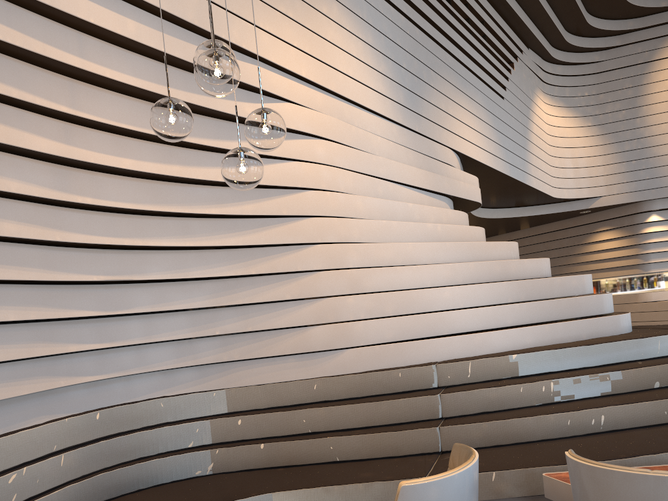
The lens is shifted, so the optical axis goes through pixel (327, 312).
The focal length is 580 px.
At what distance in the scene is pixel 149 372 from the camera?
3.70 m

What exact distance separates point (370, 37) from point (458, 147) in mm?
1880

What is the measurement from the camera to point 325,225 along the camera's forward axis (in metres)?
3.87

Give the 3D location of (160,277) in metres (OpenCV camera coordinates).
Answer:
(-0.97, -0.20, 3.33)

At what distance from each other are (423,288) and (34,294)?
2754mm

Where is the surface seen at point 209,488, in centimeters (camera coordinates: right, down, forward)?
(-69, 104, 338)

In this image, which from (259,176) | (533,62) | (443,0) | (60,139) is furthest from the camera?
(533,62)

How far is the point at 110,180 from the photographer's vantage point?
2.94m

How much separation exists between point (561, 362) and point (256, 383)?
2190mm

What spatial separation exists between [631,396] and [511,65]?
20.2ft

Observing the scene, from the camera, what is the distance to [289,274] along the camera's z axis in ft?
12.4

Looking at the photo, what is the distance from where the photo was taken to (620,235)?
10.7 metres

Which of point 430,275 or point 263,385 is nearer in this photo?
point 263,385

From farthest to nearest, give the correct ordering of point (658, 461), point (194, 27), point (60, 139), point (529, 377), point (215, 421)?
point (529, 377) > point (215, 421) > point (658, 461) > point (194, 27) > point (60, 139)

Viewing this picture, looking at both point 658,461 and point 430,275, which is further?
point 430,275

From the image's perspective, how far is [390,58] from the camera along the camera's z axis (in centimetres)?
488

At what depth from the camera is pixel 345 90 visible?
420 centimetres

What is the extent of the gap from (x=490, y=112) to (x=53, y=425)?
6173 mm

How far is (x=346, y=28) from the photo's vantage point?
14.1 ft

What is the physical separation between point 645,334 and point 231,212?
328 cm

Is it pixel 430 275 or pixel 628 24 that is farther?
pixel 628 24

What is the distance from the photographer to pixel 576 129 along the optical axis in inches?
400

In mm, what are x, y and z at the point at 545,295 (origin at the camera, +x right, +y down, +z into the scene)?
(1778, -143, 4696)
